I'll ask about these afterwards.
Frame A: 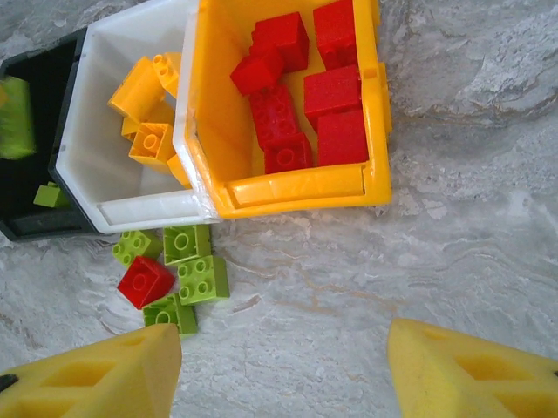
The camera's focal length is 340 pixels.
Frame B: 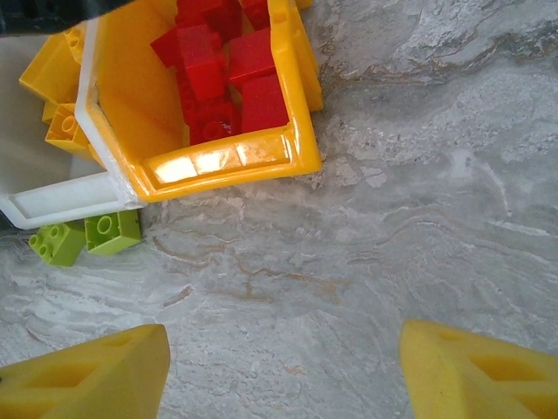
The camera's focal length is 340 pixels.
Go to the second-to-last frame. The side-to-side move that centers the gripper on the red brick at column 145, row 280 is 10.8 cm left.
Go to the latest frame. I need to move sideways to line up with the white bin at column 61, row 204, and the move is 15.6 cm left.
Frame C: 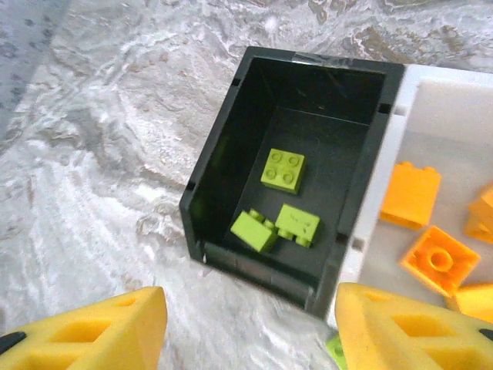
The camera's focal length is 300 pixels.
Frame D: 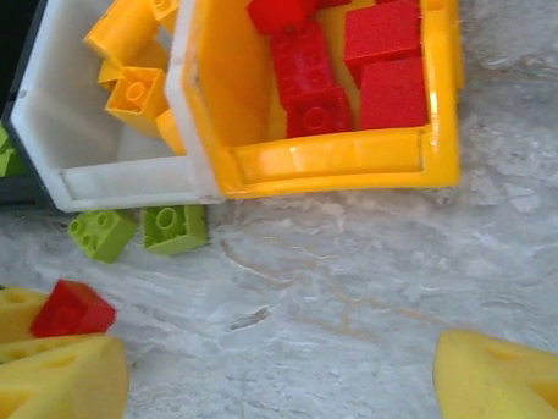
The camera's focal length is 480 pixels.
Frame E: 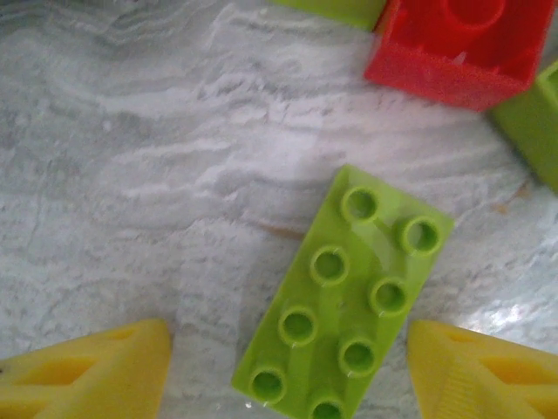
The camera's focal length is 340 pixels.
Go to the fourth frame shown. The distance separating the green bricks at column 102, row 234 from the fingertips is 23.2 cm.
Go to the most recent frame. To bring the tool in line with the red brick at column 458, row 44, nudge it right.
